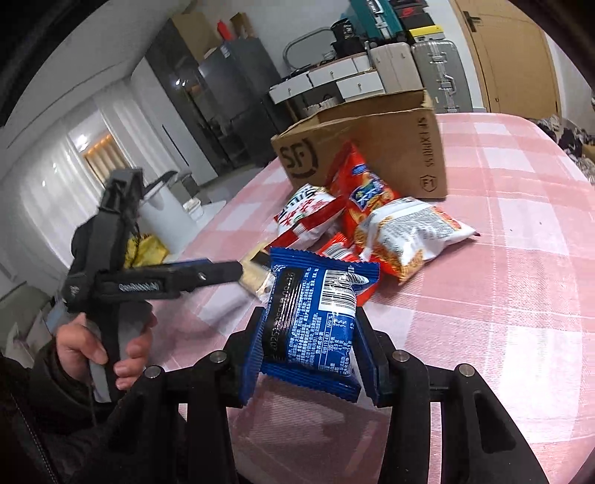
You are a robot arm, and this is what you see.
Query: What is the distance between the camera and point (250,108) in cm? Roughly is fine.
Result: 187 centimeters
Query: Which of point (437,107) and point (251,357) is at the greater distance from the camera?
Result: point (437,107)
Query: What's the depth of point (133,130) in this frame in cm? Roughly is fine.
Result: 230 centimeters
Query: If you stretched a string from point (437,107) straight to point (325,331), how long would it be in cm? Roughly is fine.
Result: 193 centimeters
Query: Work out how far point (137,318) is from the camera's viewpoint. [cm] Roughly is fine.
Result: 18 centimeters
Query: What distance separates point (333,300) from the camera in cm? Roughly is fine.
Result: 11 centimeters
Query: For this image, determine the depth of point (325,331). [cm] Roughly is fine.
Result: 10 centimeters
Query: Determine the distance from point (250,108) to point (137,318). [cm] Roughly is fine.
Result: 233 centimeters
